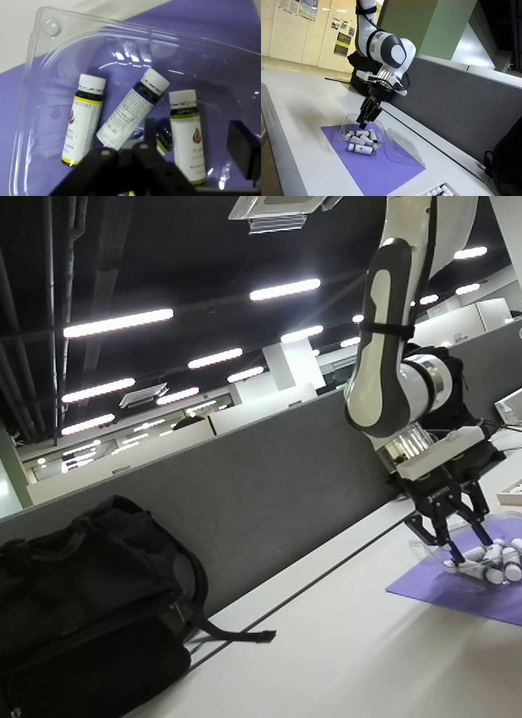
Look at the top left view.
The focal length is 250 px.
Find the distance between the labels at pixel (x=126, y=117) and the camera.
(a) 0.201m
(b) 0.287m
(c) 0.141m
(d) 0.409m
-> (a) 0.201m
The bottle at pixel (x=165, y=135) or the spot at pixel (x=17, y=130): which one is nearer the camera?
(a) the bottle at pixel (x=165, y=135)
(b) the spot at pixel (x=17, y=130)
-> (a) the bottle at pixel (x=165, y=135)
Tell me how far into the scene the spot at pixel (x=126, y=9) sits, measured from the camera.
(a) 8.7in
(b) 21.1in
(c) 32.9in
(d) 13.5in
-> (a) 8.7in
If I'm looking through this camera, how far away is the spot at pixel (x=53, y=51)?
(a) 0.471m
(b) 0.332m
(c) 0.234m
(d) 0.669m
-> (c) 0.234m
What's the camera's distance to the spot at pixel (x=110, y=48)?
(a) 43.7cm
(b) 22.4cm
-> (b) 22.4cm
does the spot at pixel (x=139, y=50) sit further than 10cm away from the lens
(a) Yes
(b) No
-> (a) Yes
